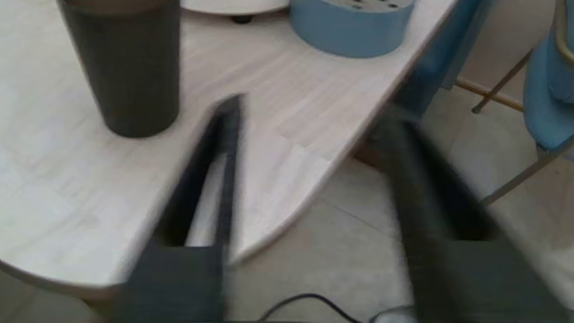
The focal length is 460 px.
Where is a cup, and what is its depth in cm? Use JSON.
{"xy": [122, 43], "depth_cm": 28.2}
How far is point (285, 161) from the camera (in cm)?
35.2
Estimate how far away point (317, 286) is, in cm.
114.0
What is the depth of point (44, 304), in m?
1.000
